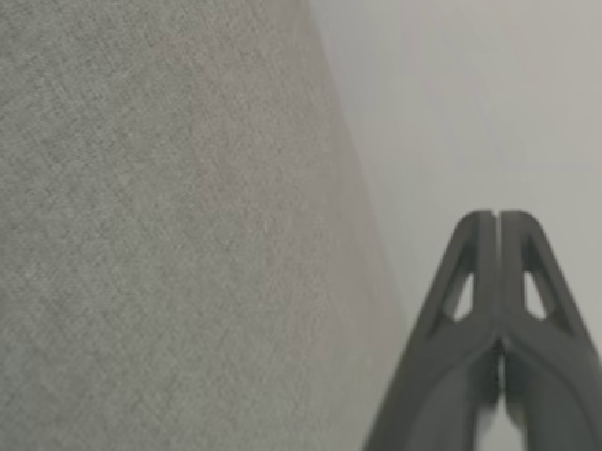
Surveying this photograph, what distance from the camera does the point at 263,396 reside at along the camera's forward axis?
0.308 m

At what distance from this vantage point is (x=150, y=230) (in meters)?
0.243

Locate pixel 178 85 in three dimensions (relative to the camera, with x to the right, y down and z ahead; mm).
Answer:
(-43, -52, 261)

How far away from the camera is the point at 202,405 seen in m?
0.268

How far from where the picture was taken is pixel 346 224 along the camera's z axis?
0.416 m

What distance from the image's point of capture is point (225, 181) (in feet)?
0.938

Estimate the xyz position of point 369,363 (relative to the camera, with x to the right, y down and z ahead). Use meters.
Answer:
(0.044, 0.084, 0.433)

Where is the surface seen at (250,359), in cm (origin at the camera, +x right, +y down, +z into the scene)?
(-1.8, 5.3, 30.0)

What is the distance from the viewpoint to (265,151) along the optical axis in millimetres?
322

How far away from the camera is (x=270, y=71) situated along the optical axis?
1.093ft

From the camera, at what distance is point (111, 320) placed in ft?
0.741

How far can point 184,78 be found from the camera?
26.5cm
